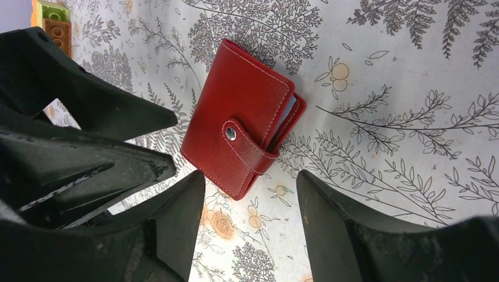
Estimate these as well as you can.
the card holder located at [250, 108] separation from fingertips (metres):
0.047
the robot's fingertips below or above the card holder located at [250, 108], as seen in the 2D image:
below
